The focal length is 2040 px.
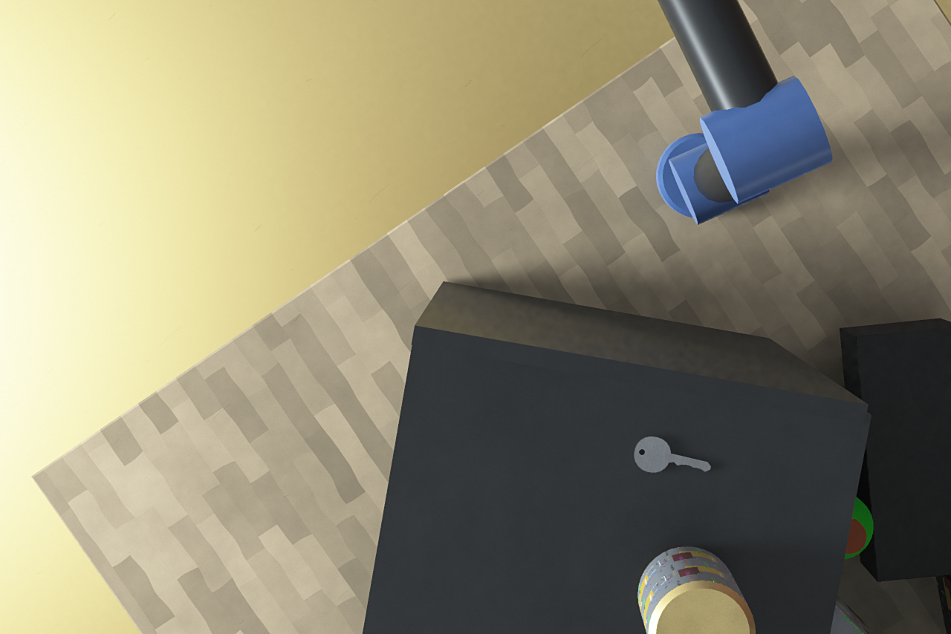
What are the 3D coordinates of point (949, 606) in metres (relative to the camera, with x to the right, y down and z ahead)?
(0.435, 0.266, 1.867)

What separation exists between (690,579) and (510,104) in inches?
59.83

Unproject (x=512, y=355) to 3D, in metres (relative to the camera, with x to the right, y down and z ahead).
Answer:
(0.025, 0.026, 1.368)

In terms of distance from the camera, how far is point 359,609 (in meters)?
1.93

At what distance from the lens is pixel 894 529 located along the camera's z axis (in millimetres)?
1817

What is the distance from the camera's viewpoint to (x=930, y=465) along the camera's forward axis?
1812mm

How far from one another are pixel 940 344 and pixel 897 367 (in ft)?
0.14

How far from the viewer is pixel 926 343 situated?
5.920ft

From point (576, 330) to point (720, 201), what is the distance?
0.18 m

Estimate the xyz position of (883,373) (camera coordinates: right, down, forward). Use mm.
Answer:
(361, 50, 1807)

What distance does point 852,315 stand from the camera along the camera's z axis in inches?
74.67

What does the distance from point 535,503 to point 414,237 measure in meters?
0.57

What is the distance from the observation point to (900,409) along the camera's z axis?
1.81m

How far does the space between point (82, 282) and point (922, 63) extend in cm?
129.2

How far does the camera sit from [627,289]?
6.230 ft

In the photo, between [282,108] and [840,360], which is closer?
[840,360]

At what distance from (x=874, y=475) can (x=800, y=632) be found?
0.46 metres

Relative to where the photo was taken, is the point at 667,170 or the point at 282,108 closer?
the point at 667,170

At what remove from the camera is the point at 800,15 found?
1877mm

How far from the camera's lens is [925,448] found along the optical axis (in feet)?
5.94
